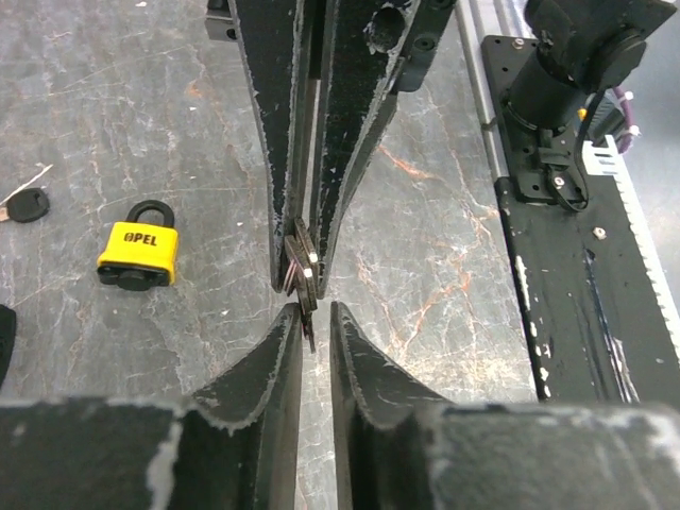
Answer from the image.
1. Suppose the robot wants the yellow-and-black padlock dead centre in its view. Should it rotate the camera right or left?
left
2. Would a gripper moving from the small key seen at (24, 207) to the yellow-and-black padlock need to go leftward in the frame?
no
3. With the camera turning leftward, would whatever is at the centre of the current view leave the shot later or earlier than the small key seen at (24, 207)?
earlier
